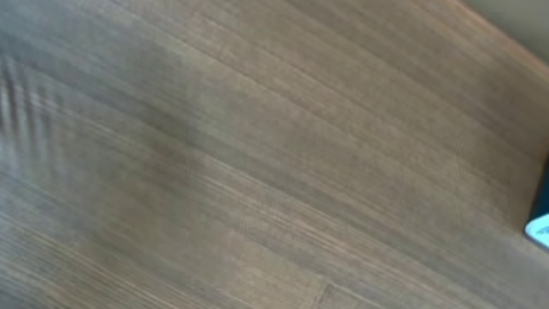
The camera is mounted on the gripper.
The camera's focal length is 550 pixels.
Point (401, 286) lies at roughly 402 mm from the camera.
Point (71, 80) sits 376 mm from the camera.
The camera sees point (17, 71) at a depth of 368 mm.
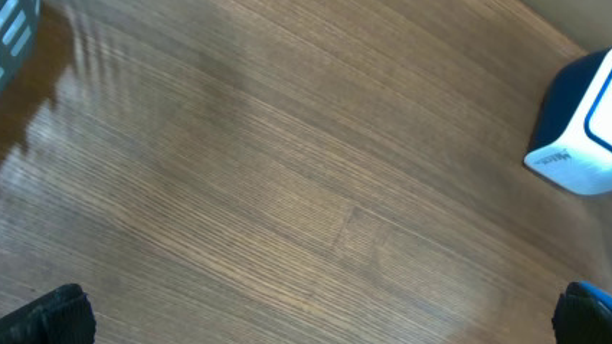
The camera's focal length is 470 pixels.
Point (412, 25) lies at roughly 433 mm from the camera.
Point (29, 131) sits 335 mm from the camera.
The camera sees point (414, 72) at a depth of 427 mm.
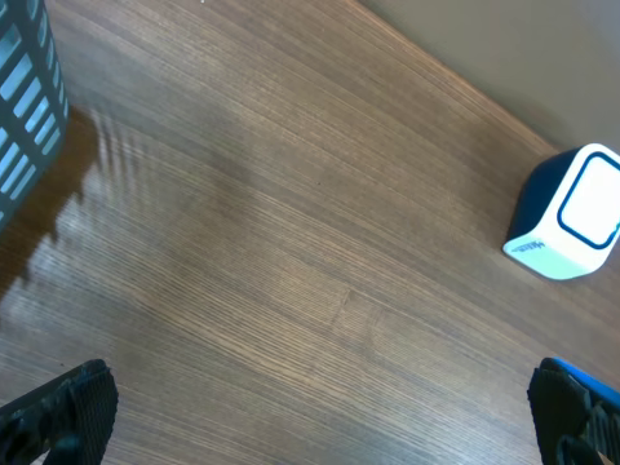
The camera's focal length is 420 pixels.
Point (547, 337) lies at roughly 445 mm from the camera.
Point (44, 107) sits 266 mm from the camera.
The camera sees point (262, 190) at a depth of 386 mm.
